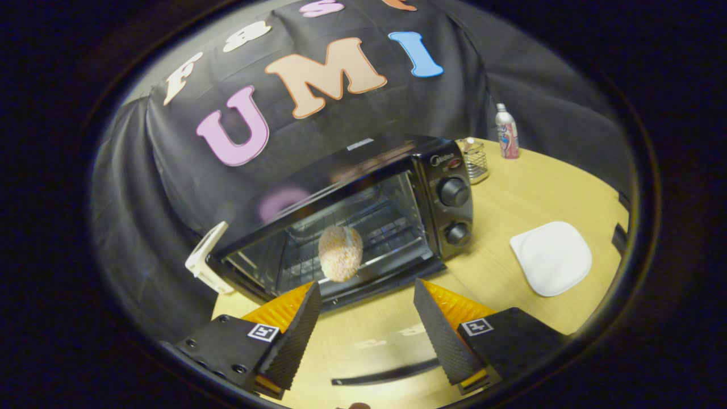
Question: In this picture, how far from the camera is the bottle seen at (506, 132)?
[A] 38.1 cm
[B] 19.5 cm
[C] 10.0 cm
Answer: A

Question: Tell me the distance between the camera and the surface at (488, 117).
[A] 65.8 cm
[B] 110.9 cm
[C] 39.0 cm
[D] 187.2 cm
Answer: A

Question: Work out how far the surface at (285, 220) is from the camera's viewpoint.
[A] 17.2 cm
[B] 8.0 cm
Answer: A

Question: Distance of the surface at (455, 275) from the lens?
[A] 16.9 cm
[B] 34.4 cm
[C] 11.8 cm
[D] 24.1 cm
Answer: D

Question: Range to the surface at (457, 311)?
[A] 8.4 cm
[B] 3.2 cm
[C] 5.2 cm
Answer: A

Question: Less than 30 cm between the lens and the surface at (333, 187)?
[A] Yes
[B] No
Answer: A

